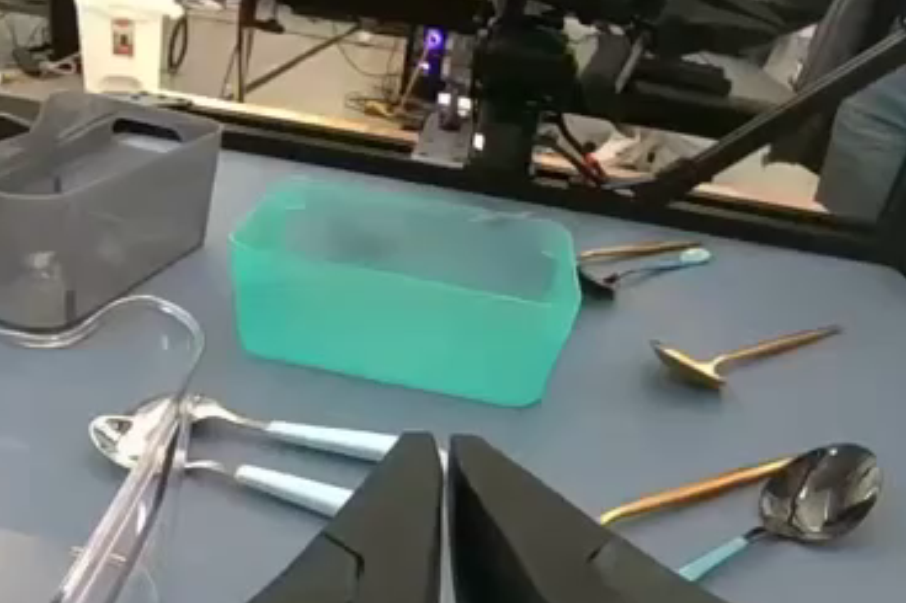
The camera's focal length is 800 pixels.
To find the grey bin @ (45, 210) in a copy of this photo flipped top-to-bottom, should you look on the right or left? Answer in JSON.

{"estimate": "left"}

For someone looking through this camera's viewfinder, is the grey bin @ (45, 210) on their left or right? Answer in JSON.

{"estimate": "left"}

